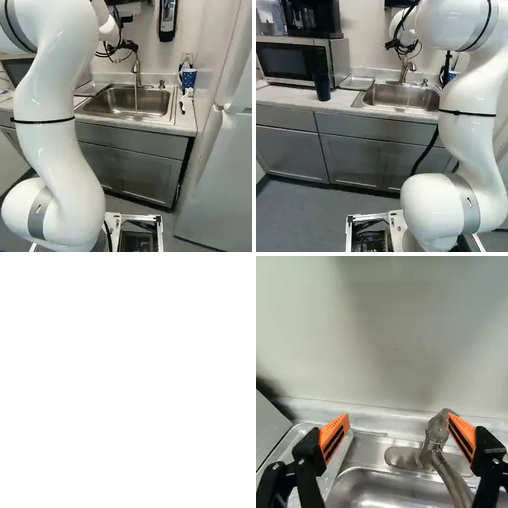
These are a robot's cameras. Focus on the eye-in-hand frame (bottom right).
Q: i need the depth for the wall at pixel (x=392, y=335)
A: 24.1 cm.
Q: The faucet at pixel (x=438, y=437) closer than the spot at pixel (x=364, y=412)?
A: Yes.
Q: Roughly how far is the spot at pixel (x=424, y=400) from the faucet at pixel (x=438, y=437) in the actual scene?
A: About 12.0 cm.
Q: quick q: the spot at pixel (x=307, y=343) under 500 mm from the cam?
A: Yes.
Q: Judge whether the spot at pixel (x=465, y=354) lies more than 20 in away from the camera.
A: No.
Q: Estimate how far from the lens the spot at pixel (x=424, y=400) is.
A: Somewhere near 33.4 cm.
